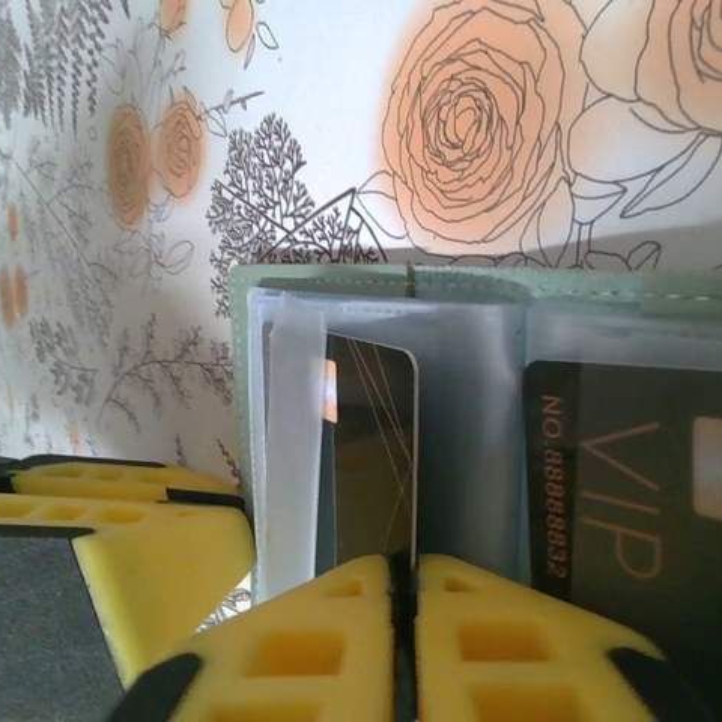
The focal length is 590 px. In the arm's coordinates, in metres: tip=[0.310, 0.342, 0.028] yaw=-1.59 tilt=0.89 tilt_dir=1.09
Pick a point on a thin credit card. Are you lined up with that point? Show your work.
Thin credit card: pixel (700, 500)
Spot straight below the gripper: (463, 558)
Gap right in the image ≈ 0.043 m
Gap up in the image ≈ 0.022 m
Image right, in the arm's axes = (cos(yaw), sin(yaw)) = (cos(-1.59), sin(-1.59)) = (-0.019, -1.000)
Image up, in the arm's axes = (-sin(yaw), cos(yaw)) = (1.000, -0.019)
Move = gap right × image right + gap up × image up = 0.043 × (-0.019, -1.000) + 0.022 × (1.000, -0.019) = (0.021, -0.043) m
New position = tip + move = (0.310, 0.342) + (0.021, -0.043) = (0.331, 0.299) m
Length of the move = √(0.021² + (-0.043)²) = 0.048 m
Lined up (within 0.02 m)? 0.048 ≥ 0.02, so no
